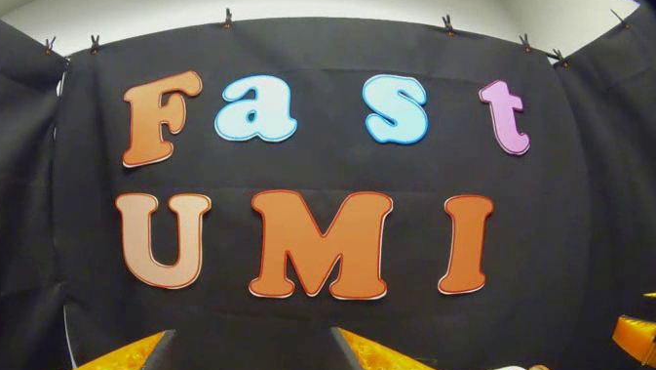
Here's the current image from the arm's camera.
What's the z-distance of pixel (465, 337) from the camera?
Roughly 0.710 m.
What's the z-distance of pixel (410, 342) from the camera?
Roughly 0.722 m.
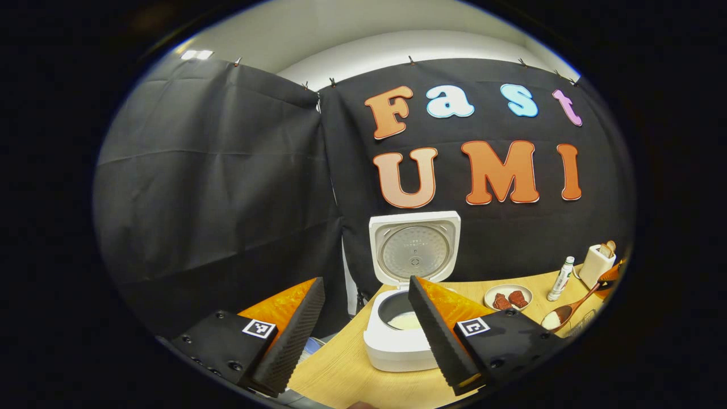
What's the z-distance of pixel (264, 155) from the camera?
Roughly 0.658 m.
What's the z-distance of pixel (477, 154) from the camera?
Roughly 0.633 m.
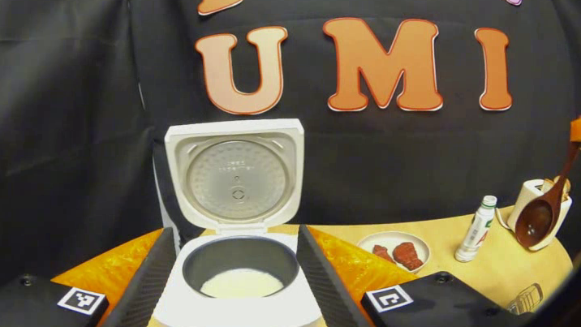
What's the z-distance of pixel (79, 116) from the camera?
Roughly 0.578 m.
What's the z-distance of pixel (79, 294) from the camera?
Roughly 0.059 m.
